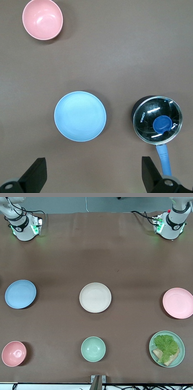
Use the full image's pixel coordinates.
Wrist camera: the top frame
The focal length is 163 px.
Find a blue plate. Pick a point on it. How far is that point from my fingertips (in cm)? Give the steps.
Where the fingertips would meet: pixel (94, 160), depth ~ 16.4 cm
Blue plate: pixel (80, 115), depth ~ 64.4 cm
Ahead = object depth - fingertip depth = 64.4 - 16.4 = 48.0 cm
Right of the fingertips ~ -8.7 cm
Down from the fingertips ~ -0.2 cm
Straight-line distance = sqrt(ahead**2 + right**2 + down**2) = sqrt(48.0**2 + (-8.7)**2 + (-0.2)**2) = 48.8 cm
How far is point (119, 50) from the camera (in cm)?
60.6
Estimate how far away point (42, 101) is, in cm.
63.7
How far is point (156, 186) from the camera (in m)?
0.103
